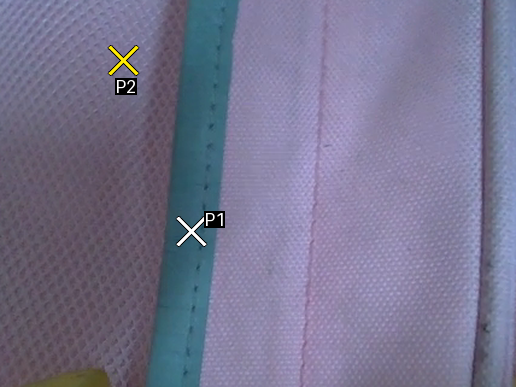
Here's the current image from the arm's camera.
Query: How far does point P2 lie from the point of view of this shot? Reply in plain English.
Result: The image puts point P2 at a depth of 9.9 cm.
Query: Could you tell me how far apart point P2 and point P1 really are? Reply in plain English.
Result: The vector from point P2 to point P1 has a length of 3.9 cm.
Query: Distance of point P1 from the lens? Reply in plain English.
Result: The image puts point P1 at a depth of 8.8 cm.
